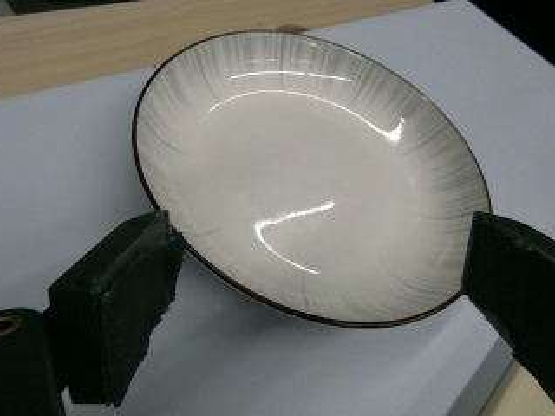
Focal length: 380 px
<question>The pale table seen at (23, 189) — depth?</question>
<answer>about 6.8 inches</answer>
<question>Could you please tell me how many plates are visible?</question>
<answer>There is one plate visible.</answer>
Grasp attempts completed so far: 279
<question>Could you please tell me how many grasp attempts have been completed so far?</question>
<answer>279 grasp attempts.</answer>
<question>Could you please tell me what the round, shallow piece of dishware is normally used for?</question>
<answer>It is normally used for serving or holding food.</answer>
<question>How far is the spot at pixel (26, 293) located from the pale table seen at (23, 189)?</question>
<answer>about 2.0 inches</answer>
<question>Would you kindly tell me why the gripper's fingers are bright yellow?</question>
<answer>The gripper's fingers are not bright yellow; they are dark, close to black.</answer>
